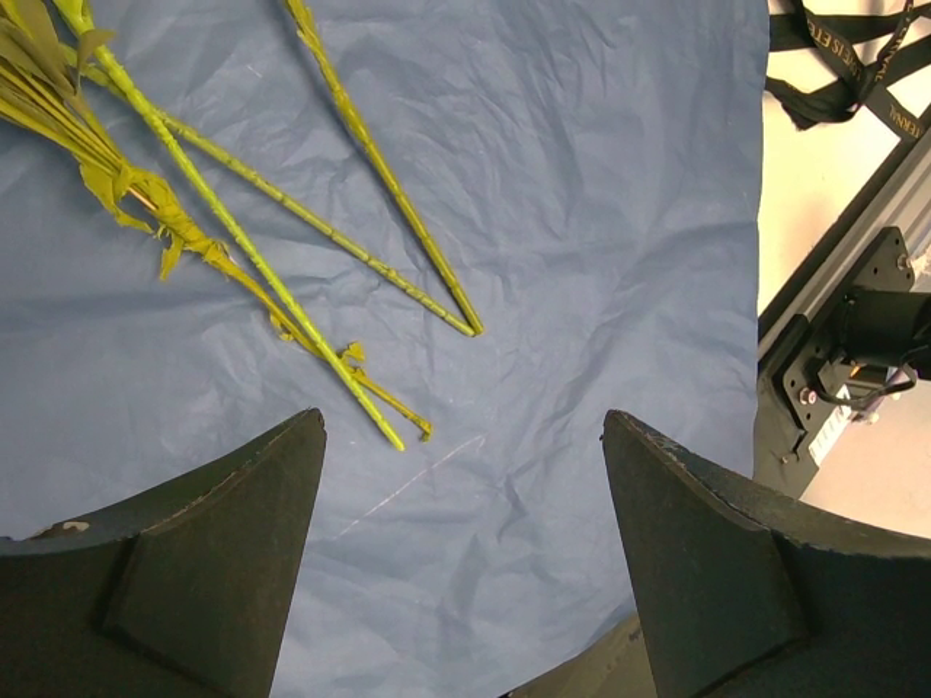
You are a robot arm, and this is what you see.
The blue paper sheet near column 573, row 141 on the left side of the tool? Answer in JSON.

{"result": false}

how far away is the blue paper sheet near column 573, row 141 from the camera in this shot
Report lengths in centimeters. Answer in JSON.

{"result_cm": 34}

